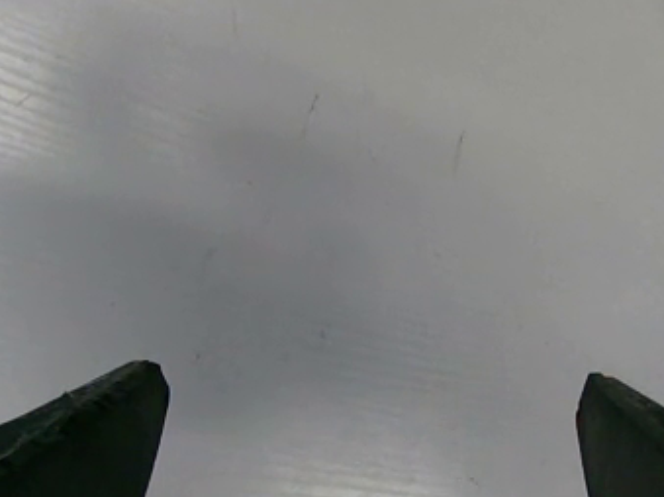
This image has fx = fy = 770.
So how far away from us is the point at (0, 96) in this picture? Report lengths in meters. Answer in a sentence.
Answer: In this image, the depth of the point at (0, 96) is roughly 0.265 meters.
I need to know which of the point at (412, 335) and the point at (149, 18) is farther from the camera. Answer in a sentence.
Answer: Between the point at (412, 335) and the point at (149, 18), the one lying at greater depth is the point at (412, 335).
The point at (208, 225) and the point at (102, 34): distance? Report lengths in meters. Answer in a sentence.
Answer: As the crow flies, the point at (208, 225) to the point at (102, 34) is 0.074 meters.
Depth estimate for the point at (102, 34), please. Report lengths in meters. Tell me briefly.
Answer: The point at (102, 34) sits 0.271 meters from the camera.
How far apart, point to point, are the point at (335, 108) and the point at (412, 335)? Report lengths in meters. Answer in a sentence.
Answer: Going straight from the point at (335, 108) to the point at (412, 335) covers 0.099 meters.
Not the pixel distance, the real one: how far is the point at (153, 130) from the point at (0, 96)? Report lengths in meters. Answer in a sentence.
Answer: Going straight from the point at (153, 130) to the point at (0, 96) covers 0.049 meters.
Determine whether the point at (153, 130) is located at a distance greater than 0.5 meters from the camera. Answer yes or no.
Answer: No.
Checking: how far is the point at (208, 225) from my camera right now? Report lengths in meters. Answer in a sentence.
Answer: From the lens, the point at (208, 225) is about 0.291 meters away.
